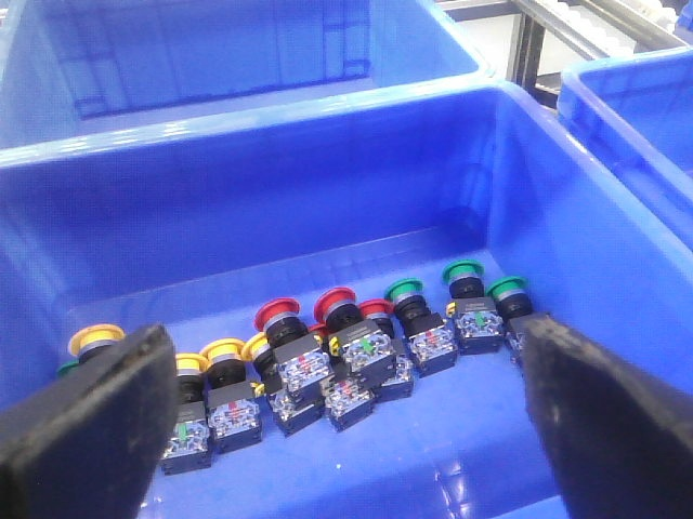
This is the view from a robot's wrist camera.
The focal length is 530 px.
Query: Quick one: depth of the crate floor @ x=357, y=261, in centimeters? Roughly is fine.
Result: Approx. 52 centimeters
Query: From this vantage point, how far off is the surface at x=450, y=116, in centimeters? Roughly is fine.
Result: Approx. 45 centimeters
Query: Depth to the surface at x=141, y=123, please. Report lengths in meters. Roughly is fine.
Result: Approx. 0.68 meters
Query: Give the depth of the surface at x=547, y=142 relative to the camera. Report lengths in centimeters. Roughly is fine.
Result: Approx. 40 centimeters
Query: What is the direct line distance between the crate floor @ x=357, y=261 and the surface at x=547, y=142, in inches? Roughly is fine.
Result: Approx. 8 inches
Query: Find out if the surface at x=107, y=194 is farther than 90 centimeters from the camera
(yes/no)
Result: No
